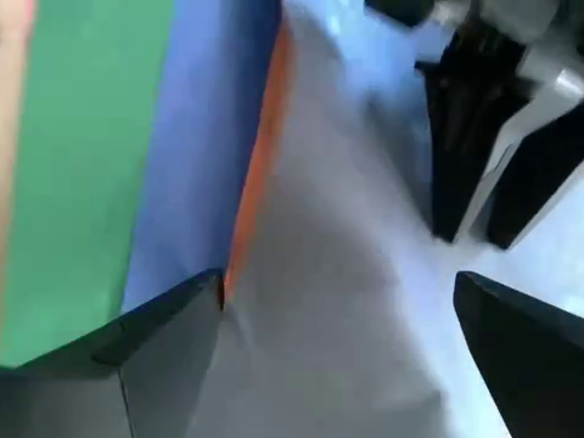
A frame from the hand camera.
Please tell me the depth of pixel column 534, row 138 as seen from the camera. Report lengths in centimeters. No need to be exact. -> Looks like 19cm.
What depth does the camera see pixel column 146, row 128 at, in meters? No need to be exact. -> That's 0.13m.
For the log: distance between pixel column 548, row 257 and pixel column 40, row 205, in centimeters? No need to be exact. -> Looks like 26cm.
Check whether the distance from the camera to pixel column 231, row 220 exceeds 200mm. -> No.
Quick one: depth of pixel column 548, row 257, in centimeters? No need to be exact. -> Approximately 24cm.
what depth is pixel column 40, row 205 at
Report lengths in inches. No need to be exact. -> Around 4in.
